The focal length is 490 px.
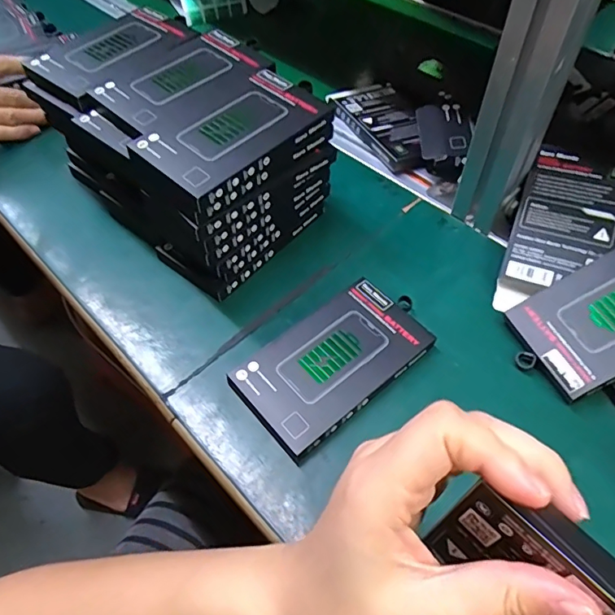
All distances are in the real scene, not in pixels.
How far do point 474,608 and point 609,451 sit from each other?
0.203 meters

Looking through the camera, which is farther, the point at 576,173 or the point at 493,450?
the point at 576,173

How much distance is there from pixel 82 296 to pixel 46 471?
0.539 m

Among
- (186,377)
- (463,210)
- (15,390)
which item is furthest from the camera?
(15,390)

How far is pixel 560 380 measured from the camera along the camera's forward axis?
0.334 meters

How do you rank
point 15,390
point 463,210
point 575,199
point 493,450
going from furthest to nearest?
1. point 15,390
2. point 463,210
3. point 575,199
4. point 493,450

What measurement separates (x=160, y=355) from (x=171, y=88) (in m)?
0.209

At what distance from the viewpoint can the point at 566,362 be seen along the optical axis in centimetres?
33.6

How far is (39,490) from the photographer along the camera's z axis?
0.990 m

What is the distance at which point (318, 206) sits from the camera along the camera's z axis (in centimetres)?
44.2

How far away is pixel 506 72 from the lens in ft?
1.108

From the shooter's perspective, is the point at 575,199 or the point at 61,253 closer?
the point at 575,199

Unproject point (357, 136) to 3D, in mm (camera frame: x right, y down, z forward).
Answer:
(52, -180, 512)

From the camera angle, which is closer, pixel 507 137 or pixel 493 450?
pixel 493 450

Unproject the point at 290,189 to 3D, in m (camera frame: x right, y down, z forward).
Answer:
(-0.014, -0.093, 0.384)

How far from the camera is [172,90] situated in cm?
38.1

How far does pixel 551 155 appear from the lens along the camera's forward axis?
0.409 metres

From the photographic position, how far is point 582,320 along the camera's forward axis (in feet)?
1.127

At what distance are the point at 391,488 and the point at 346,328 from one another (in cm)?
19.5

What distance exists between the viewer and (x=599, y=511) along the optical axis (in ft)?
0.965

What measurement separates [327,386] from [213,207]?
0.473 ft

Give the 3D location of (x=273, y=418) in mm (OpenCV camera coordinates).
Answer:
(-22, 73, 320)

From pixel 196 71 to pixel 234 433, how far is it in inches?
11.31
